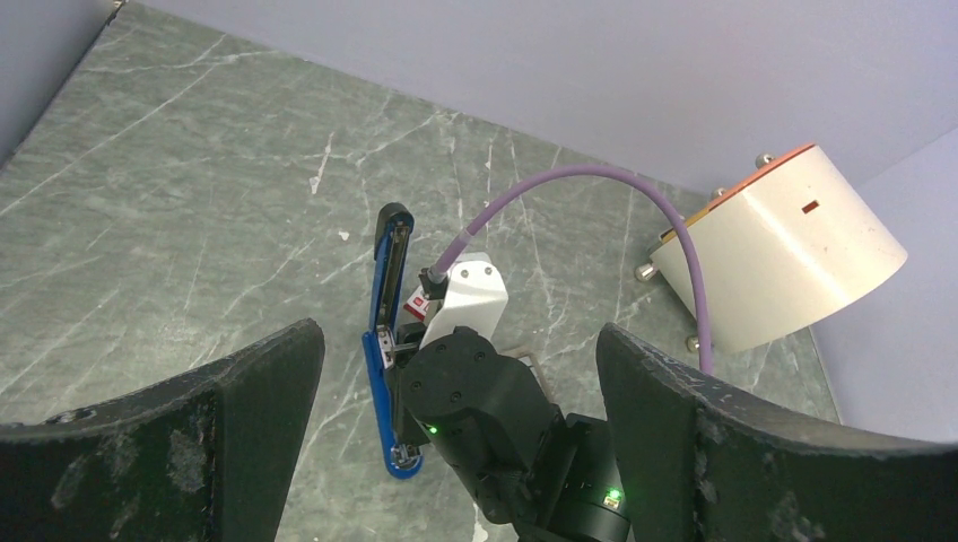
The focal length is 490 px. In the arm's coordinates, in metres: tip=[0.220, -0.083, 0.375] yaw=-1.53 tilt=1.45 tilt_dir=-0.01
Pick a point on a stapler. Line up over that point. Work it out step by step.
Stapler: at (376, 390)
Going straight down, the gripper lands at: (312, 488)
Error right in the image ≈ 0.045 m
Error up in the image ≈ 0.092 m
Image right, in the arm's axes = (cos(yaw), sin(yaw)) = (cos(-1.53), sin(-1.53)) = (0.041, -0.999)
Image up, in the arm's axes = (-sin(yaw), cos(yaw)) = (0.999, 0.041)
Move = error right * image right + error up * image up = 0.045 * (0.041, -0.999) + 0.092 * (0.999, 0.041) = (0.094, -0.041) m
New position = tip + move = (0.220, -0.083) + (0.094, -0.041) = (0.314, -0.124) m
Distance to move = sqrt(0.094^2 + (-0.041)^2) = 0.103 m
Lined up to begin with (within 0.02 m)? 0.103 >= 0.02, so no
